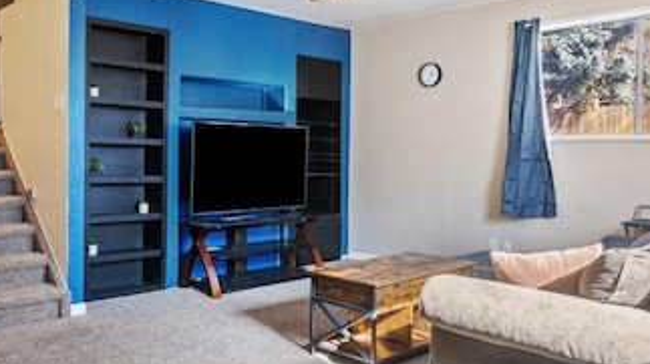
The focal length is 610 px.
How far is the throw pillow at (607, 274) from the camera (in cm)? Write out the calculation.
Edge pixels: (616, 247), (594, 301)
Physical size ≈ 22.5 cm
Size in pixels = √((616 − 594)² + (301 − 247)²) = 58 px
Distance = focal length × physical size / size in pixels = 610 × 22.5 / 58 = 236.6 cm
